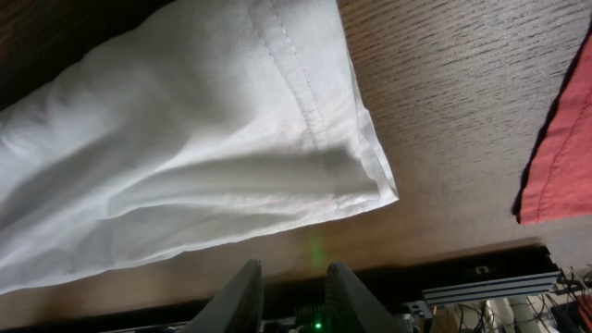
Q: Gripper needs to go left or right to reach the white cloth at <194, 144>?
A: left
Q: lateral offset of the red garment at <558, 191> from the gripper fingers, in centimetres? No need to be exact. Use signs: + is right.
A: +15
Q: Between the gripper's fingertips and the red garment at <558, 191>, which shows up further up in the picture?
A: the red garment at <558, 191>
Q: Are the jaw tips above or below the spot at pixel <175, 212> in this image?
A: below
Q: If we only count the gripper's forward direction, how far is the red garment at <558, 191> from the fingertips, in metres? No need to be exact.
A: 0.08
